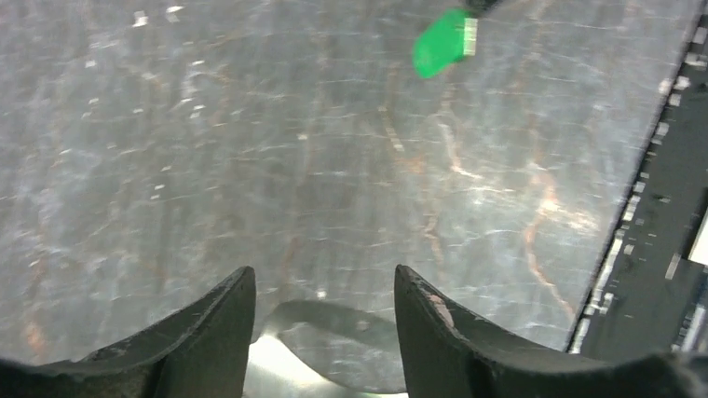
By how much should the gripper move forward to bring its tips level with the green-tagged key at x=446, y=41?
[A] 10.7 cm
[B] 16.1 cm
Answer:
[A]
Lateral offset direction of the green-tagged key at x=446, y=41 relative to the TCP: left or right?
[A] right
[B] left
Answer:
[A]
